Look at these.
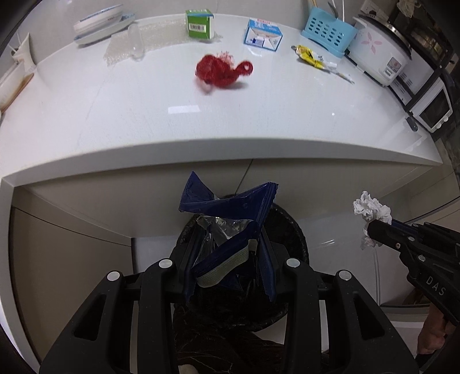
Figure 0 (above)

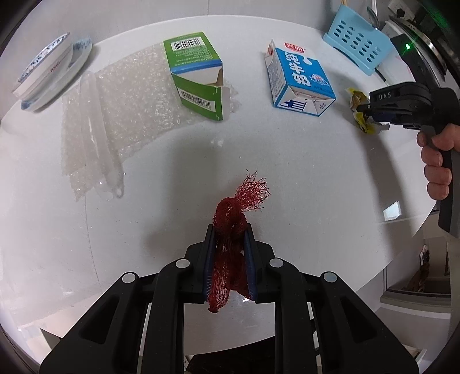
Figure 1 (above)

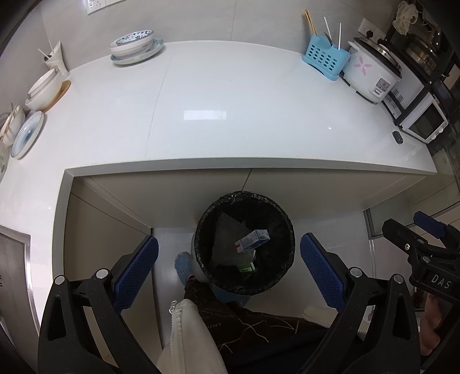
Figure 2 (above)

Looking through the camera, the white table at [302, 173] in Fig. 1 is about 168 mm away.
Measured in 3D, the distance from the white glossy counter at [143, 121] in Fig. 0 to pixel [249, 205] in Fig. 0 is 129 mm.
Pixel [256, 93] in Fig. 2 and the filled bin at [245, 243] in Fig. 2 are 466 mm apart.
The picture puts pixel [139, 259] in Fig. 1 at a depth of 133 mm.
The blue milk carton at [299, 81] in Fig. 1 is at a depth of 148 mm.
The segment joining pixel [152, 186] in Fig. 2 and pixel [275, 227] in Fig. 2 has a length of 381 mm.
